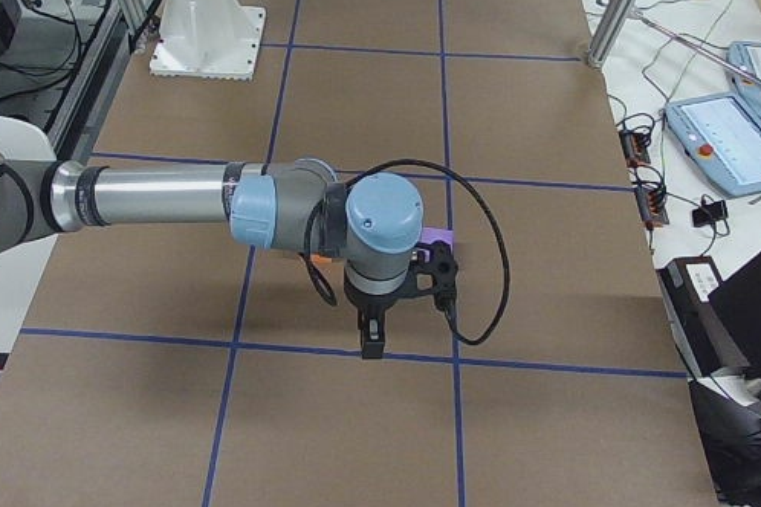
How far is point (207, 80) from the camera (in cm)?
140.1
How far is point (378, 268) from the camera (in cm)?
58.8
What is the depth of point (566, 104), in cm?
136.4
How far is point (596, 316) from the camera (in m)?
1.052
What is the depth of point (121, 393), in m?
0.973
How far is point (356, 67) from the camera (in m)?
1.442
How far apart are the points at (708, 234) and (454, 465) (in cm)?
80.4
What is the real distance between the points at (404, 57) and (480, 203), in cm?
47.1
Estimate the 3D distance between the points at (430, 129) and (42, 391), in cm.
93.7
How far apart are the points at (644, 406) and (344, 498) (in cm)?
52.7
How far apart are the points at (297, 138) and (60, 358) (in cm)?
64.7
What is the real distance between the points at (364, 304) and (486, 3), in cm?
117.7
